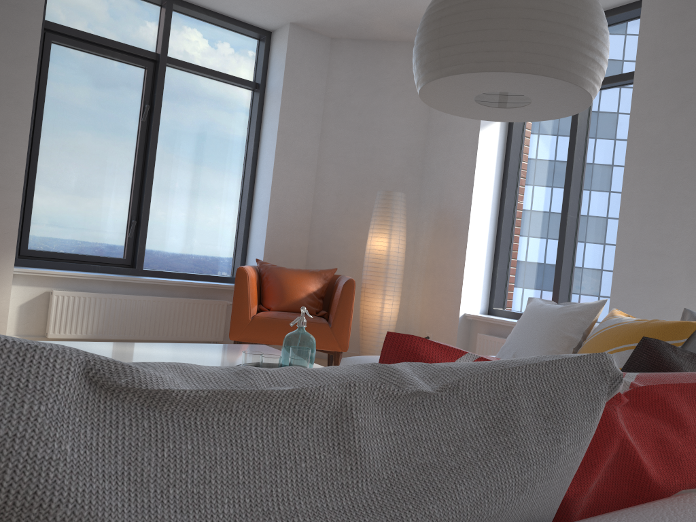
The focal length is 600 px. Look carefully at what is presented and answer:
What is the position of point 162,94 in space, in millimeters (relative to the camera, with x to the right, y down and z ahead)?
(-1579, -1423, 5140)

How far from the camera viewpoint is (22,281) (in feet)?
14.6

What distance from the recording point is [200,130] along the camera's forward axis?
18.0 feet

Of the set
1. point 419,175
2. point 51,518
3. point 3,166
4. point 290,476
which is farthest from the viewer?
point 419,175

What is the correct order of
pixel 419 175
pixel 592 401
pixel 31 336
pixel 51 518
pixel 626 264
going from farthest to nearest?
1. pixel 419 175
2. pixel 31 336
3. pixel 626 264
4. pixel 592 401
5. pixel 51 518

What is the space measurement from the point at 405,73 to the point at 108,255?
3090 millimetres

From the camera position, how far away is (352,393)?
1.20 ft

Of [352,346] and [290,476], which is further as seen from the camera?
[352,346]

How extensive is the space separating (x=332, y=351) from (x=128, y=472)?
4212 millimetres

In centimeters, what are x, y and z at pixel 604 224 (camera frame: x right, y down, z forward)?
(191, -27, 450)

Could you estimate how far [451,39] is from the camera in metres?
1.71

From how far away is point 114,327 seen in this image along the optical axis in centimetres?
473

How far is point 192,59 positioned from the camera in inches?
213

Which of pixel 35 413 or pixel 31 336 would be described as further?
pixel 31 336

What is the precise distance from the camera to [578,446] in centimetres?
44

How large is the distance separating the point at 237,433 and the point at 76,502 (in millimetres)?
92

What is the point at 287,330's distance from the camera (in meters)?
4.34

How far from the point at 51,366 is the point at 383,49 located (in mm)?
5712

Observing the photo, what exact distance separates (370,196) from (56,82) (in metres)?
2.76

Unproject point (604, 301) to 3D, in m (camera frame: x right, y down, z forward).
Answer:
(1.23, 0.19, 2.88)

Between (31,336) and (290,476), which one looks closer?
(290,476)

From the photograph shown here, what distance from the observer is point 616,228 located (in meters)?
4.42

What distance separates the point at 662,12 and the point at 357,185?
108 inches
